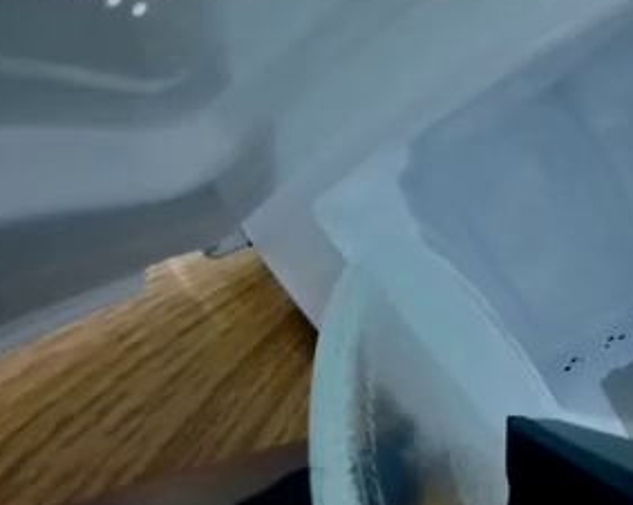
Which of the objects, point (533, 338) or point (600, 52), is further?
point (533, 338)

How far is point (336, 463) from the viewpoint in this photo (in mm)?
72

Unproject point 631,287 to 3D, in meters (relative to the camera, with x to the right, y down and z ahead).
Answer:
(0.324, 0.039, 0.249)

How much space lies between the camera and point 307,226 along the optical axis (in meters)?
0.12

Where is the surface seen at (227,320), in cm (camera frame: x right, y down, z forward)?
(-3.4, 2.5, 13.0)

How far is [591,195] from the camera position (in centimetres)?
24.8

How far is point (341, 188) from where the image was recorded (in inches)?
4.53

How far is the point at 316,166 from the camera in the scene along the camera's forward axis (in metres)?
0.10

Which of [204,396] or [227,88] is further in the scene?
[204,396]

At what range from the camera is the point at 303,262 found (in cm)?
12.8

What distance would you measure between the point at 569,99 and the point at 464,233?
0.17 m

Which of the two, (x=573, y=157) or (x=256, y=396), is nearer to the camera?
(x=256, y=396)

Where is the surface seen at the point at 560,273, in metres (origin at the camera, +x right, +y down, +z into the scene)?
(0.246, 0.023, 0.284)

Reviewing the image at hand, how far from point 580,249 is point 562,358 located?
133 millimetres

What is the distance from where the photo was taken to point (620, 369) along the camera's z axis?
22.2cm

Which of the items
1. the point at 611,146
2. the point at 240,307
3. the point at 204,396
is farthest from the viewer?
the point at 611,146

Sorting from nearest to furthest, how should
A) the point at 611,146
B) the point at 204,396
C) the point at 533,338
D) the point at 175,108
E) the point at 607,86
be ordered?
the point at 175,108
the point at 204,396
the point at 607,86
the point at 611,146
the point at 533,338

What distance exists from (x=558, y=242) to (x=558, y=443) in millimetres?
291

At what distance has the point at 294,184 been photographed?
109 mm

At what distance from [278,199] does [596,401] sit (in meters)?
0.32

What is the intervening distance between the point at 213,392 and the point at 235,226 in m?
0.05

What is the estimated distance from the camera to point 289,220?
121mm

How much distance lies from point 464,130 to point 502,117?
0.04 m
